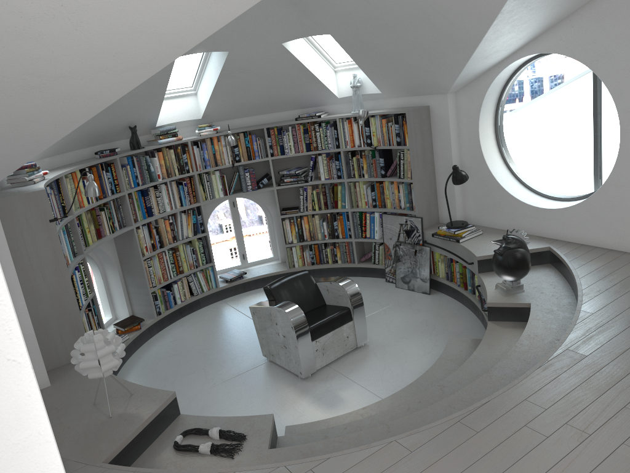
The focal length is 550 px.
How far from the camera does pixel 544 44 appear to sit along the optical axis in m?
4.91

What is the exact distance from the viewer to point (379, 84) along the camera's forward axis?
20.1 feet

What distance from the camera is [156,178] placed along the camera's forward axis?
6.18 meters

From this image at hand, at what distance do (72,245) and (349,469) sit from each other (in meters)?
3.46

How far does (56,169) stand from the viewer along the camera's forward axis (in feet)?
17.1

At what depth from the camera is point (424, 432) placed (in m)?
2.87

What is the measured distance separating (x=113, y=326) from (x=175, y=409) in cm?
267

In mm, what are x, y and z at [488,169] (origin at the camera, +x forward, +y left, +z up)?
(5783, -1843, 541)

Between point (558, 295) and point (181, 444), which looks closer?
point (181, 444)

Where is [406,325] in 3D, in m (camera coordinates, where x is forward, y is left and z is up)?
(5.54, -0.93, -1.07)

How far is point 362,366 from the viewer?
491 cm

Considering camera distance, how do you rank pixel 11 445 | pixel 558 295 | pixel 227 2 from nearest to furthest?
1. pixel 11 445
2. pixel 227 2
3. pixel 558 295

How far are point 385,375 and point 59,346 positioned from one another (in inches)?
105

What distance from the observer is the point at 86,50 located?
2401 millimetres

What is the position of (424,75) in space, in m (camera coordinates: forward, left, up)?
(5.52, -1.11, 1.46)

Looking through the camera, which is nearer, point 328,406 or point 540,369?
point 540,369

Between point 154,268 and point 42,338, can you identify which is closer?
point 42,338

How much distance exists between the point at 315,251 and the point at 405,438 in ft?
14.2

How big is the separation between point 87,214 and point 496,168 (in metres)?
4.24

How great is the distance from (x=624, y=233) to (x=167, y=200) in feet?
15.5

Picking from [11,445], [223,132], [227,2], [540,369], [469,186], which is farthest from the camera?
[223,132]

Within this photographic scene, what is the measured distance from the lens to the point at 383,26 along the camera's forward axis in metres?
4.75

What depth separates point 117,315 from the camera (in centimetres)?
633
